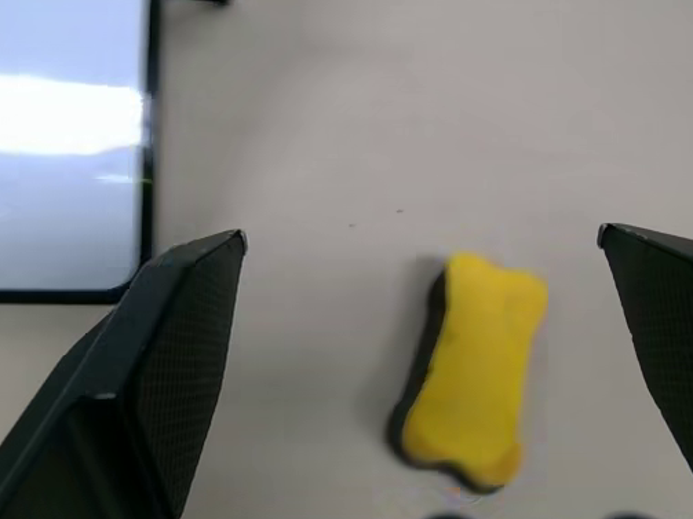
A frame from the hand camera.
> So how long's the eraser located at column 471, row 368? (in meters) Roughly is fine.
0.07 meters.
